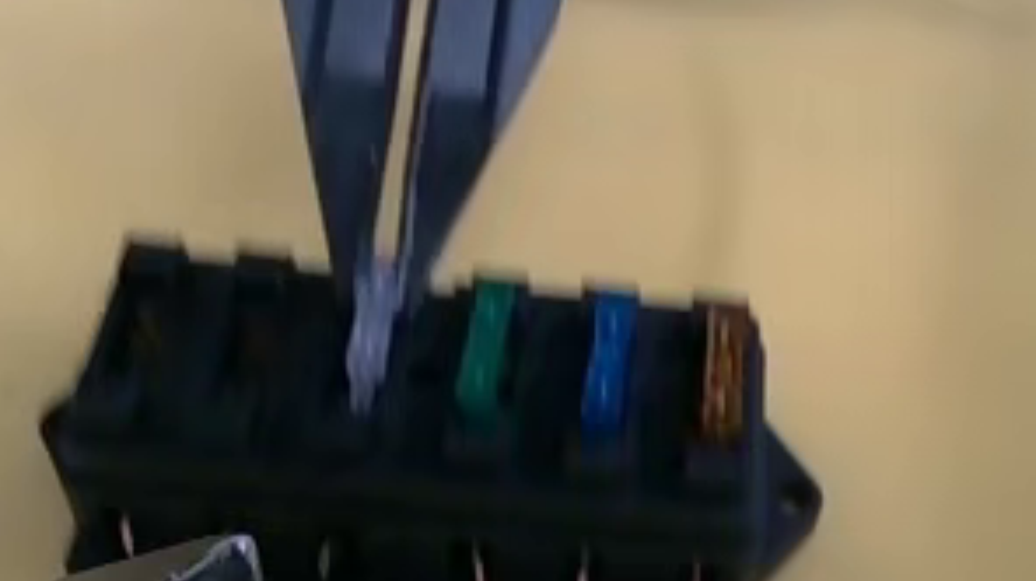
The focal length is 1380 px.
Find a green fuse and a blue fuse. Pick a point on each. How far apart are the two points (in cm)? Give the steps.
Green fuse: pixel (495, 295), depth ≈ 17.8 cm
Blue fuse: pixel (610, 306), depth ≈ 18.0 cm
Offset across the image ≈ 1.5 cm
Depth offset = 18.0 − 17.8 = 0.2 cm
Straight-line distance = √(offset across the image² + depth offset²) = √(1.5² + 0.2²) = 1.5 cm
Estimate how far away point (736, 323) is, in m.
0.18
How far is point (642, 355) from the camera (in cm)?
18.1
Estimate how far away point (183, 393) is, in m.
0.17
